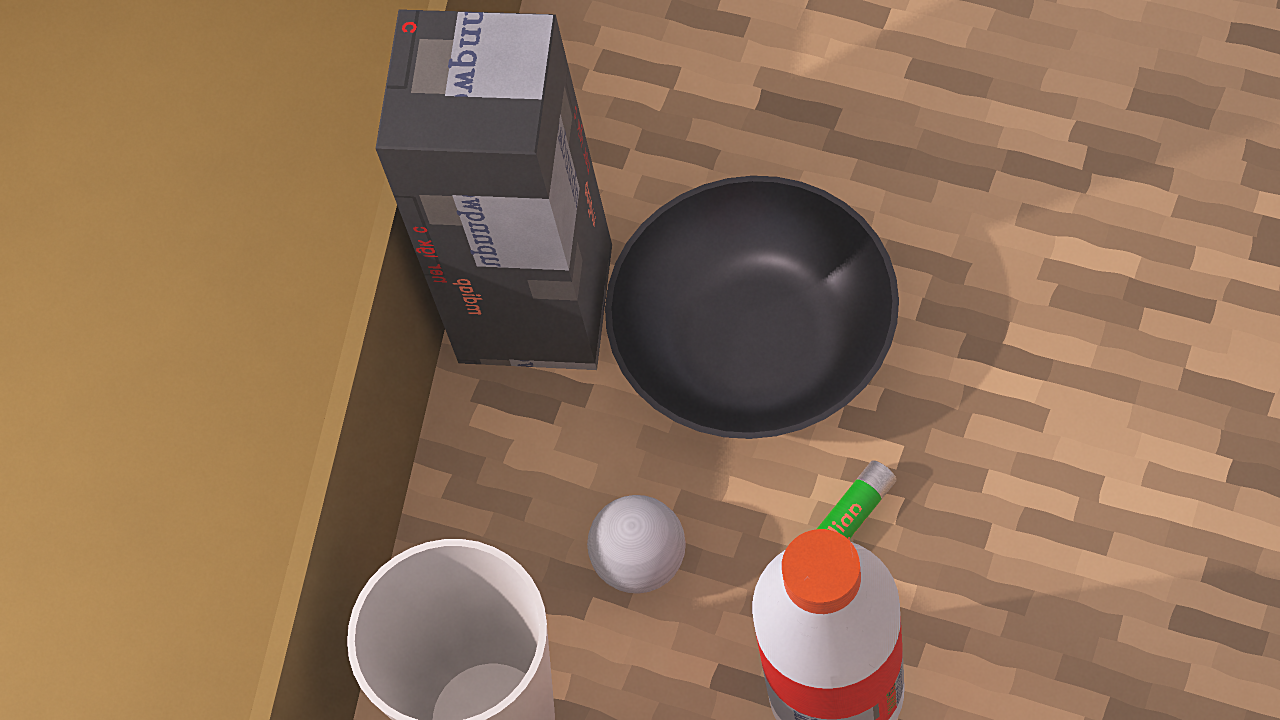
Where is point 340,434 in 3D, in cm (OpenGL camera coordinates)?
(-12.3, -3.1, -111.1)

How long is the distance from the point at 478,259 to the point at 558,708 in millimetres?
198

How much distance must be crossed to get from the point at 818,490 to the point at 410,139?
0.261 m

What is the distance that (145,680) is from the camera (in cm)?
119.9

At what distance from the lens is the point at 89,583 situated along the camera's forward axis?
1.222 m

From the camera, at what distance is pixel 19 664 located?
1.209m

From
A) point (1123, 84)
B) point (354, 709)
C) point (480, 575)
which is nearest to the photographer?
point (480, 575)

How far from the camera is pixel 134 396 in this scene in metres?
1.261

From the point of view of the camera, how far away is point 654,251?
1.243 m

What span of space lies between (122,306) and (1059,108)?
45.2cm

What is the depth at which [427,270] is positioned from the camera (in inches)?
46.01

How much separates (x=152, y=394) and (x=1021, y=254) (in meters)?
0.408

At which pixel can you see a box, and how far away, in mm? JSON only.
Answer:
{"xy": [497, 186], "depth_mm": 1093}

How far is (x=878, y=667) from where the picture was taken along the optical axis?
1.076 metres

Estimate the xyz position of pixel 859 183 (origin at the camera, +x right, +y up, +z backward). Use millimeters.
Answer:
(103, 83, -1272)

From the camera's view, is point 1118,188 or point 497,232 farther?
point 1118,188

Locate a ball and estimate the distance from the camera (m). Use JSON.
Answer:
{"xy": [636, 544], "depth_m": 1.161}

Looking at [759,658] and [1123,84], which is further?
[1123,84]

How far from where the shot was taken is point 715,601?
1.190 meters
